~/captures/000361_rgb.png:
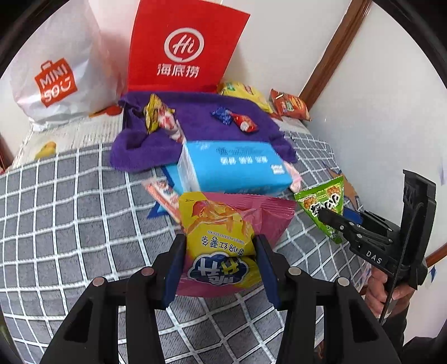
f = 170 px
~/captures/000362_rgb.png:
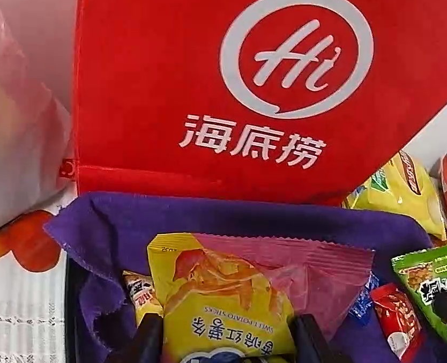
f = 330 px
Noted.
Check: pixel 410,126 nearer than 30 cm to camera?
yes
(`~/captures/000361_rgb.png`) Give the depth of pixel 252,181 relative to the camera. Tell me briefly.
The camera is separated from pixel 252,181 by 21.9 cm.
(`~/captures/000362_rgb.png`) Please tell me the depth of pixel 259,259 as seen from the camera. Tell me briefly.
The camera sees pixel 259,259 at a depth of 12.2 cm.
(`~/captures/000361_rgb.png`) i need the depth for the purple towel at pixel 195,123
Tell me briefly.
The camera sees the purple towel at pixel 195,123 at a depth of 33.8 cm.
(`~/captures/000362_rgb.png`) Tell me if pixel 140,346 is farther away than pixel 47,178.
no
